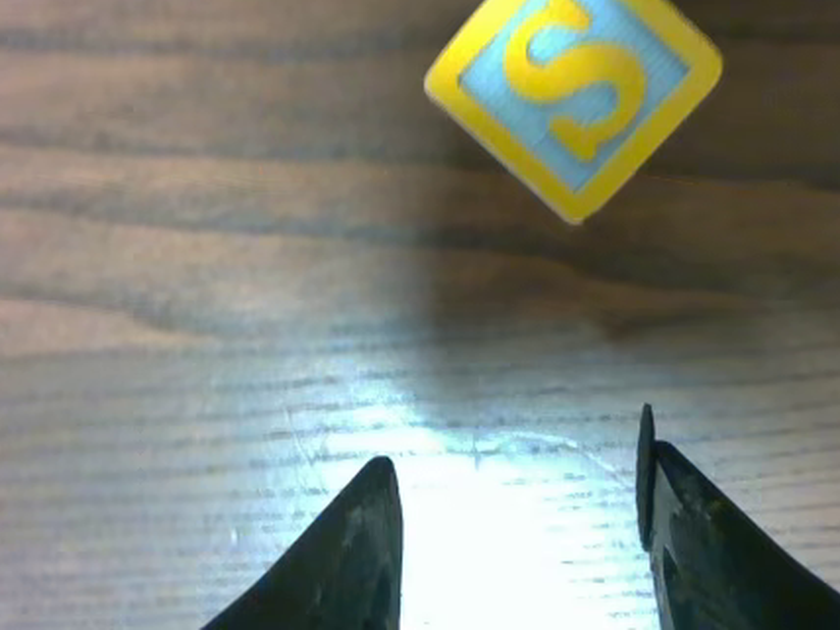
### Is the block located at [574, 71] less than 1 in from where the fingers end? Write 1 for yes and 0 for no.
0

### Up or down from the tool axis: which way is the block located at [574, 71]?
up

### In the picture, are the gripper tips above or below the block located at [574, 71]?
below

